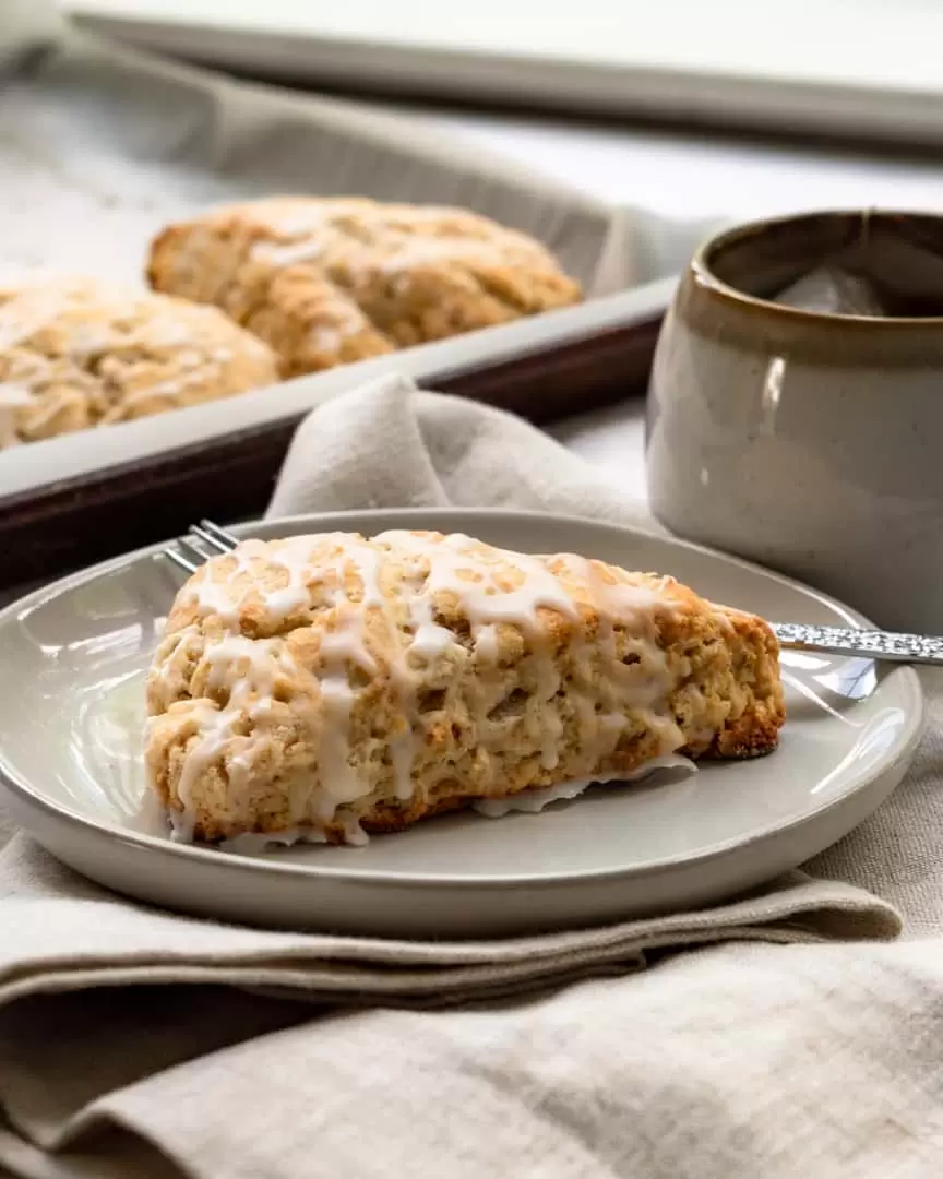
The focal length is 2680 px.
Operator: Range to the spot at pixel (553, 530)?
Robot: 0.589 meters
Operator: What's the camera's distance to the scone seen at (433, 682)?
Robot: 0.484 meters
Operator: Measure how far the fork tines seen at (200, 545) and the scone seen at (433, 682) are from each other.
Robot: 0.109 meters
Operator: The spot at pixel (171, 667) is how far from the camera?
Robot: 0.495 meters
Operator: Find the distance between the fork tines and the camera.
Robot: 0.576 meters
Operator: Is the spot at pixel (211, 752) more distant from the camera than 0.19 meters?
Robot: yes
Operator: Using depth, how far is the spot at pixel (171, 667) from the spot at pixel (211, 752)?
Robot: 0.031 meters
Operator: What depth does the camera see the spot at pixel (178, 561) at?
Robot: 0.569 meters
